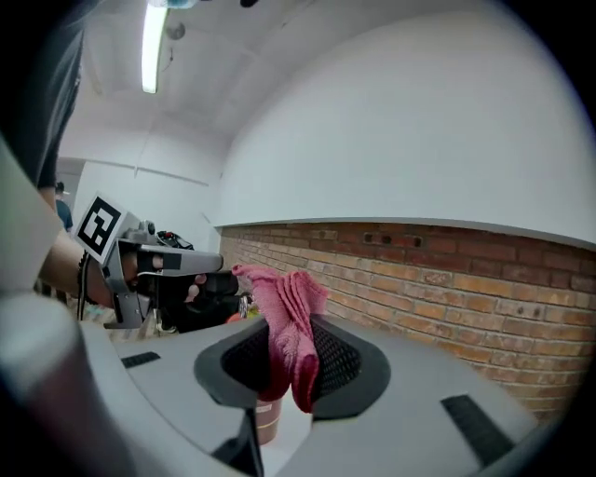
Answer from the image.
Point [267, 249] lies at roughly 112 centimeters from the camera.
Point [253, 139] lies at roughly 133 centimeters from the camera.
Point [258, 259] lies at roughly 122 centimeters from the camera.
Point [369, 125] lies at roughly 43 centimeters from the camera.
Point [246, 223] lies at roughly 115 centimeters from the camera.
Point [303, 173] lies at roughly 69 centimeters from the camera.
